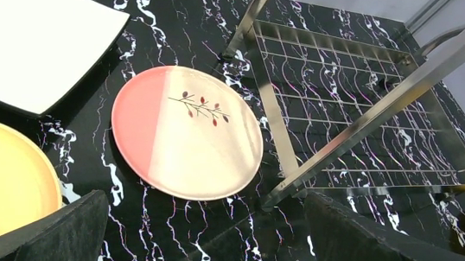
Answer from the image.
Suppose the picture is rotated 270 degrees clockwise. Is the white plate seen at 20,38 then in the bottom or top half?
Bottom.
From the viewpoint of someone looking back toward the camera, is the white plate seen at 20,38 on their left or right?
Right.
